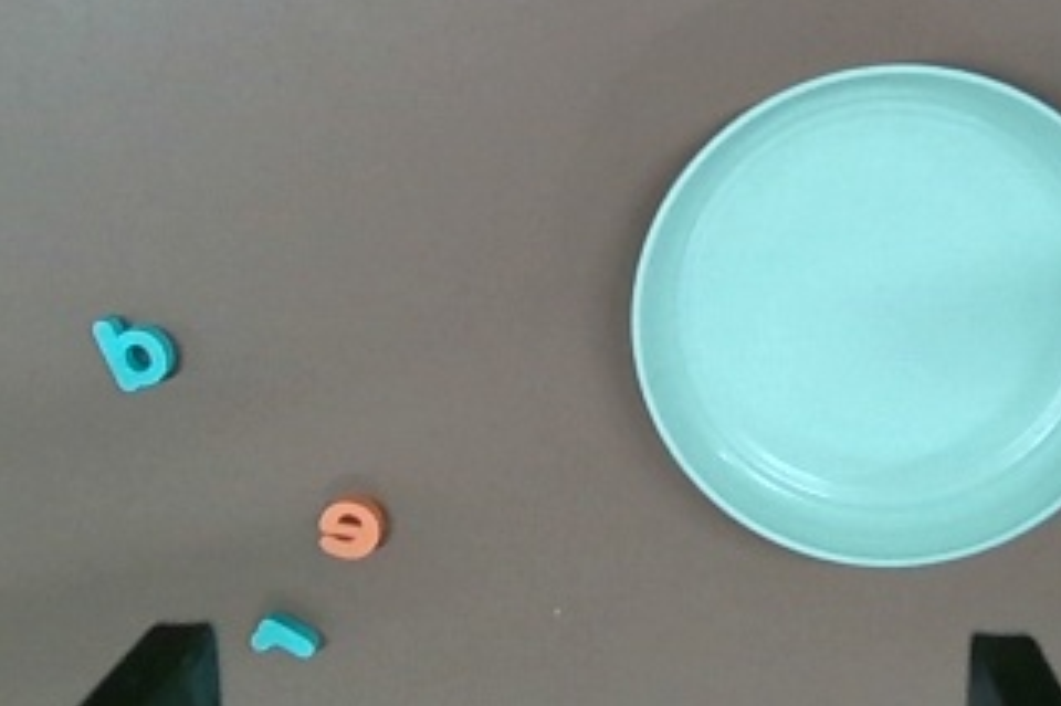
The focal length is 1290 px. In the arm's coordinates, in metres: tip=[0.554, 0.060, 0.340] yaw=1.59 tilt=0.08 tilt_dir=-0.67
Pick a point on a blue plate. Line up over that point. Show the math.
Blue plate: pixel (900, 296)
Going straight down, the gripper lands at: (700, 194)
Gap right in the picture: about 0.077 m
Gap up in the picture: about -0.043 m
Picture right, in the arm's axes = (cos(yaw), sin(yaw)) = (cos(1.59), sin(1.59)) = (-0.019, 1.000)
Picture up, in the arm's axes = (-sin(yaw), cos(yaw)) = (-1.000, -0.019)
Move = gap right * picture right + gap up * picture up = 0.077 * (-0.019, 1.000) + (-0.043) * (-1.000, -0.019) = (0.042, 0.078) m
Goal = tip + move = (0.554, 0.060) + (0.042, 0.078) = (0.596, 0.138) m
Length of the move = sqrt(0.042^2 + 0.078^2) = 0.089 m
Lined up to begin with (within 0.02 m)? 0.089 >= 0.02, so no
